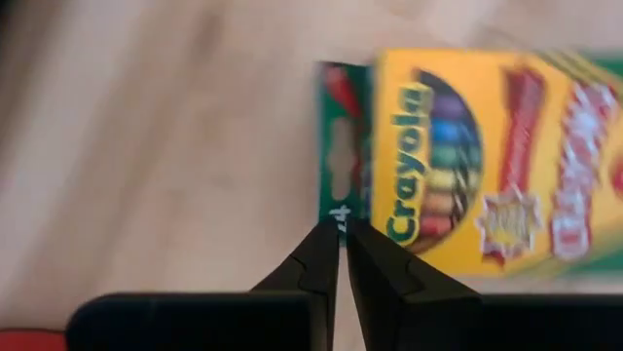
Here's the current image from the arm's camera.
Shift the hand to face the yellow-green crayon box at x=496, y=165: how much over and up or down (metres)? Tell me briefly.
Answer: Just 0.056 m to the right and 0.021 m up.
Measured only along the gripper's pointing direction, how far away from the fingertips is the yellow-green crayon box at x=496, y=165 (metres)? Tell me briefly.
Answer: 0.011 m.
